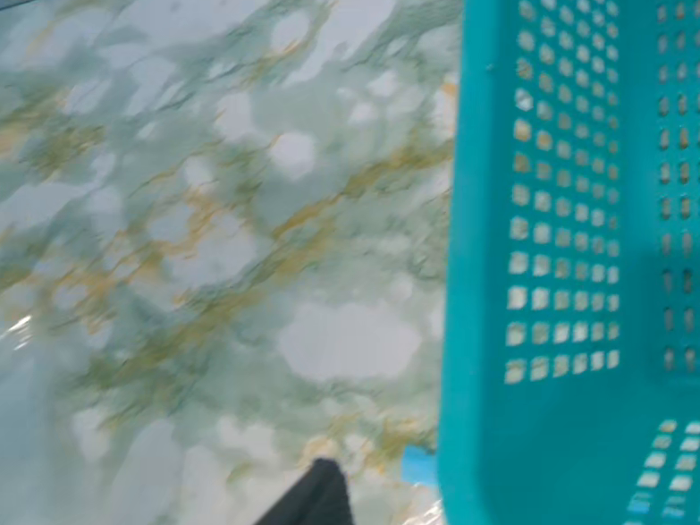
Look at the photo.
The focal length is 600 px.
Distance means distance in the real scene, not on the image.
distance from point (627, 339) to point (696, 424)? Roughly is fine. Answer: 4 cm.
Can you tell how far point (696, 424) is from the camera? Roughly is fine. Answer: 20 cm.
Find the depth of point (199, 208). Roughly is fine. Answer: 41 cm.
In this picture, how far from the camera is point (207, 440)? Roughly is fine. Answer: 38 cm.
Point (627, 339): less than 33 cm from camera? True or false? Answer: True.
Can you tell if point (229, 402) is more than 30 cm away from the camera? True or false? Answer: True.
